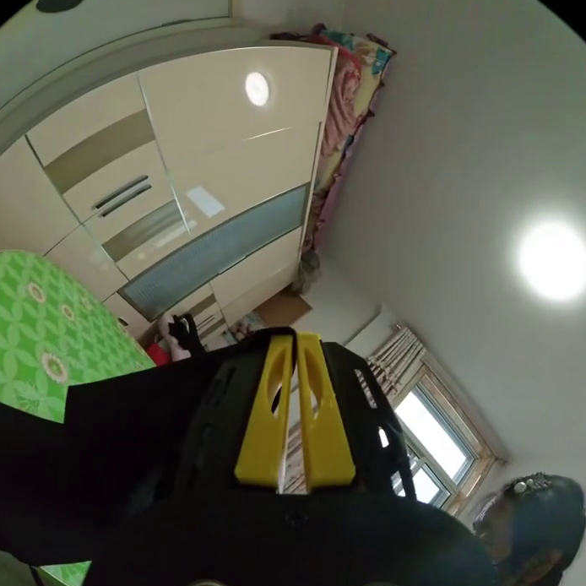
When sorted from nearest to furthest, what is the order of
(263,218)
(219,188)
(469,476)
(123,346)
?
(123,346), (219,188), (263,218), (469,476)

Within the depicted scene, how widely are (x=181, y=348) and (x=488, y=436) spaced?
17.532ft

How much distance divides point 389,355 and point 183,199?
3128 millimetres

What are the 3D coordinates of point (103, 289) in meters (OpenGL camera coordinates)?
(-1.262, 0.082, -1.293)

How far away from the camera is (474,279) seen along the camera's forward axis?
2.141m

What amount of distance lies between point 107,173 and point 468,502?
254.04 inches

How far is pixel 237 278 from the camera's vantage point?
2.494m

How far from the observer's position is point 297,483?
2.289 metres

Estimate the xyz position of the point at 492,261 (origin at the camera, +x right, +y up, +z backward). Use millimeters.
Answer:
(1939, 402, -1856)

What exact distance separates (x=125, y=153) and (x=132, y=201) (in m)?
0.292

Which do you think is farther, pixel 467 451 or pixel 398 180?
pixel 467 451

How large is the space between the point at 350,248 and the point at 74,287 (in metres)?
3.222

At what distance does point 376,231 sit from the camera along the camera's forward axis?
9.365 feet

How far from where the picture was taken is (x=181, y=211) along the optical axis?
1408mm

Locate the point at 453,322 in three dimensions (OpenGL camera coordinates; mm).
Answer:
(2116, -297, -2698)

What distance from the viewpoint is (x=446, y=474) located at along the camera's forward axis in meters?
2.950

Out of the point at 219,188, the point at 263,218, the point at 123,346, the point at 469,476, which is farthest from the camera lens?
the point at 469,476

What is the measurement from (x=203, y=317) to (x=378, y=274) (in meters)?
2.418

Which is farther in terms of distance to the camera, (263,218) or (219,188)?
(263,218)

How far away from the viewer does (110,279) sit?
1.300m

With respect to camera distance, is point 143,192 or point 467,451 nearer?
point 143,192

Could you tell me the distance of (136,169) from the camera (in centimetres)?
98.3

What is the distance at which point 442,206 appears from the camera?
198.1 centimetres
